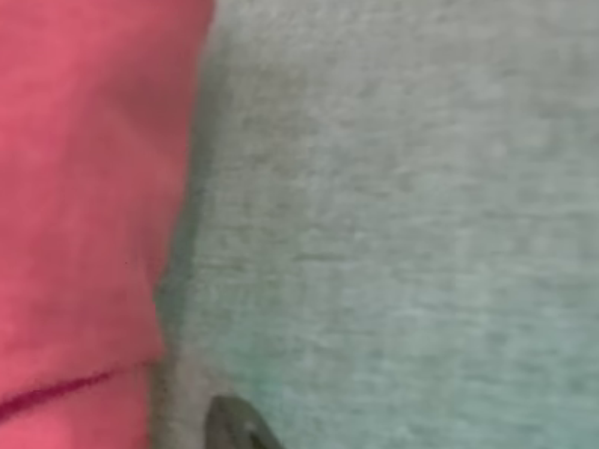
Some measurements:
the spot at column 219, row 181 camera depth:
0.112 meters
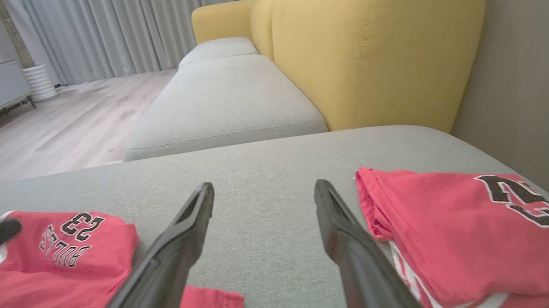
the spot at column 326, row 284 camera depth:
0.221 meters
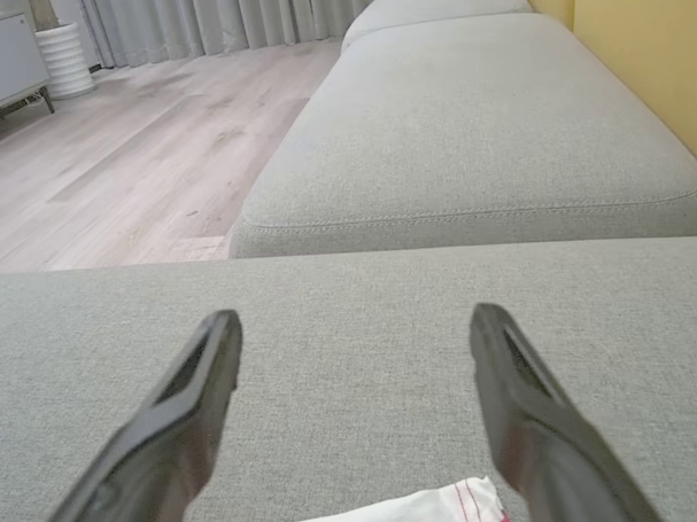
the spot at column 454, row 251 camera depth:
0.476 meters
